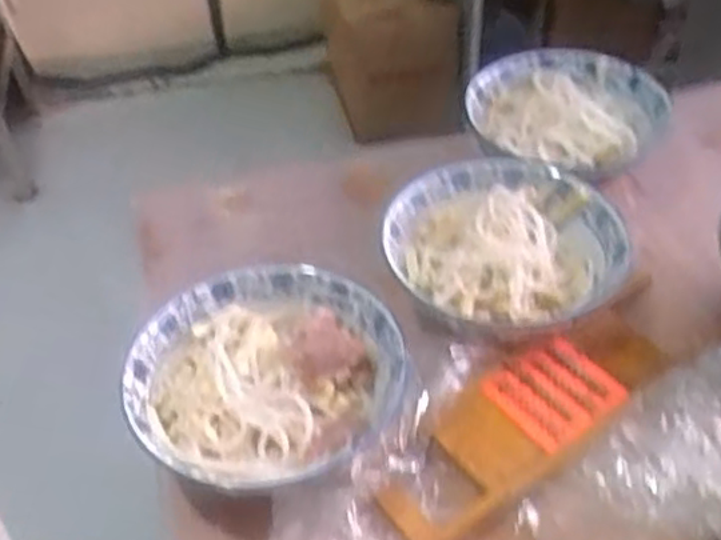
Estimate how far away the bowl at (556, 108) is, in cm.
88.3
